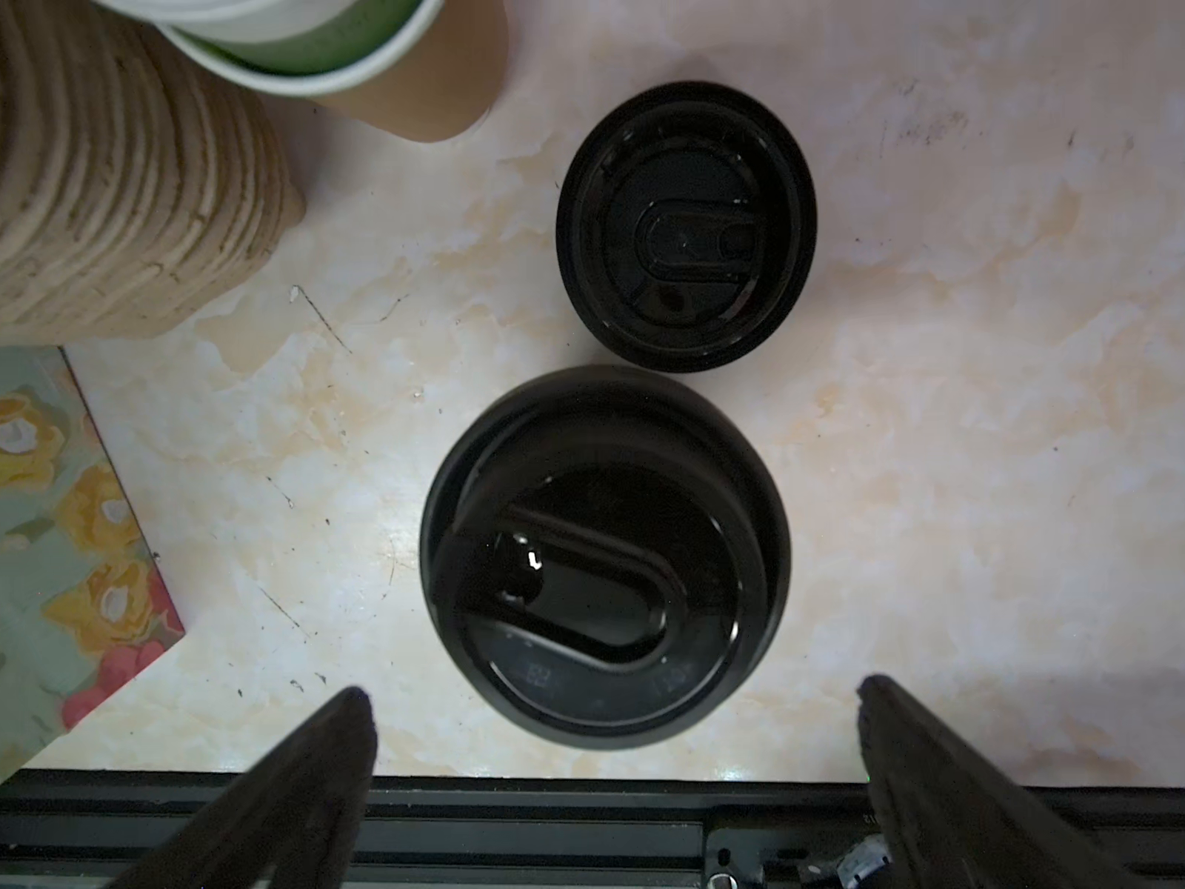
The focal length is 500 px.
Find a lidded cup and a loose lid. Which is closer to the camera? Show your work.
Lidded cup: pixel (605, 555), depth ≈ 10.4 cm
Loose lid: pixel (685, 227), depth ≈ 18.9 cm
Compare the depths: 10.4 < 18.9
Answer: lidded cup
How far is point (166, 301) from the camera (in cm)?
16.3
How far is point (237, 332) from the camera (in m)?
0.222
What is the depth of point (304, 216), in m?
0.211
